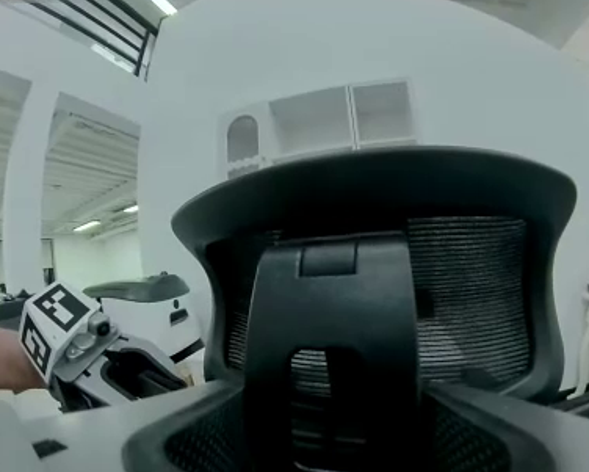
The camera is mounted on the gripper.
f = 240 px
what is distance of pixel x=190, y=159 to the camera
1581 mm.
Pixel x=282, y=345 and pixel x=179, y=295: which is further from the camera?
Pixel x=179, y=295.
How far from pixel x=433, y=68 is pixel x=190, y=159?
1557 mm.
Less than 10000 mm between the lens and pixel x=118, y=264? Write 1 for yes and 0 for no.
1
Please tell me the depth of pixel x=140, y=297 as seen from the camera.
1095 mm.
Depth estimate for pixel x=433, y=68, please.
999 mm.
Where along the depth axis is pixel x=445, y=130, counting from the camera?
967 mm.
